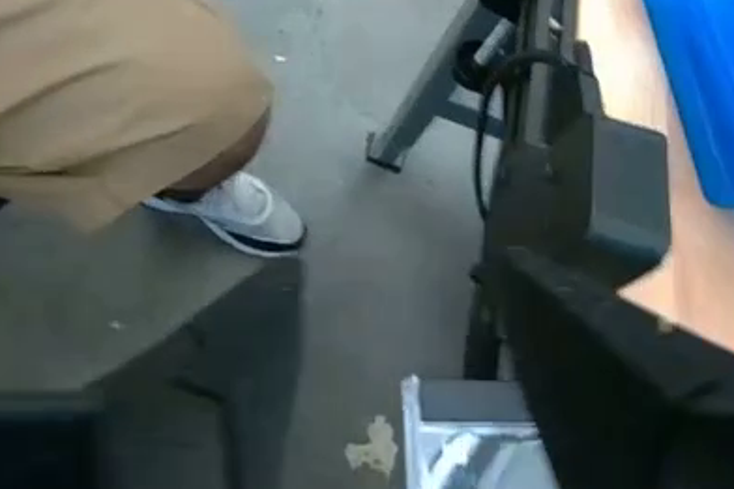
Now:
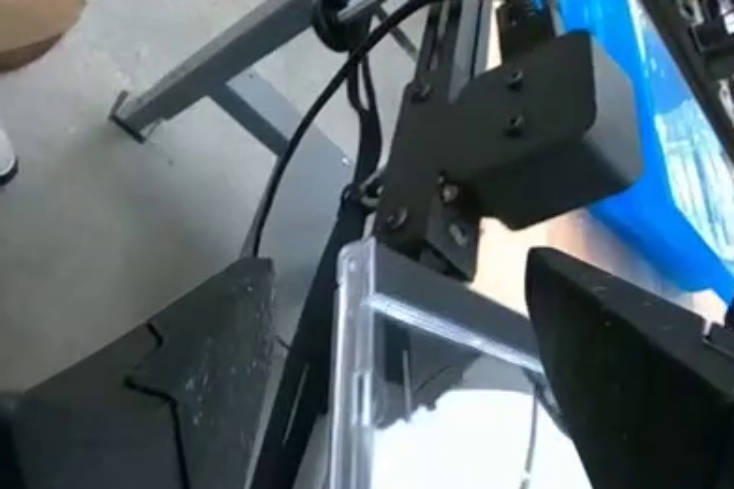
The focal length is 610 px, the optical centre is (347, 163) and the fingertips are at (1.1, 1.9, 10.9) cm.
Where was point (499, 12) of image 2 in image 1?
[547, 77]
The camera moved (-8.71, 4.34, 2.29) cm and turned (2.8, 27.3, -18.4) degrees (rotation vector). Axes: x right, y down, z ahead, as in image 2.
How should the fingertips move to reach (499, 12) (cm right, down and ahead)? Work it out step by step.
Same point in image 1: (547, 77)
Lens distortion: small
Corrected for the turn = (547, 77) rotated by (-2.8, -27.3, 18.4) degrees = (265, 129)
Disparity in x = 265 - 499 = -234 px
Pixels from centre = 265 - 347 = -82 px
Depth = (focal length * move right - pixels from centre * move ahead) / disparity = (610 * (-8.71) - (-82) * 2.29) / (-234) = (-5313.1 - (-187.78)) / (-234) = -5125.32 / (-234) = 21.9 cm
Right of the camera = (x - centre x) * depth / focal length = (499 - 347) * 21.9 / 610 = 5.5 cm
Down from the camera = (y - centre y) * depth / focal length = (12 - 163) * 21.9 / 610 = -5.4 cm
From the fingertips = (right, down, depth) - fingertips = (5.5, -5.4, 21.9) - (1.1, 1.9, 10.9) = (4.4, -7.3, 11.0) cm
Between the fingers? no
